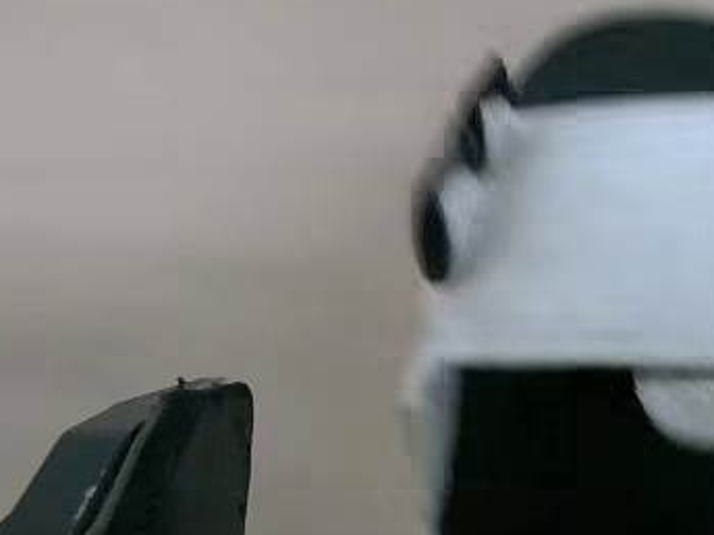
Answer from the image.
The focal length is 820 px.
- line length point column 42, row 529 to point column 73, row 430 (millimeters): 15
- lens-to-point column 158, row 494 distance (millimeters): 71
- point column 73, row 430 distance from lens (millimeters): 77
- sensor-to-point column 42, row 529 distance (millimeters): 63
- point column 160, row 492 depth value (millimeters): 72
